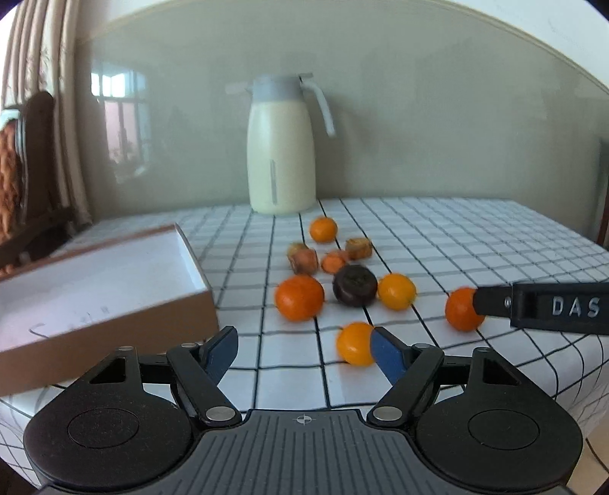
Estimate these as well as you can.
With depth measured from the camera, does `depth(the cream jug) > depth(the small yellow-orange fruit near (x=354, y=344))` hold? yes
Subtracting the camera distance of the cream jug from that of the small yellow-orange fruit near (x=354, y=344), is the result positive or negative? negative
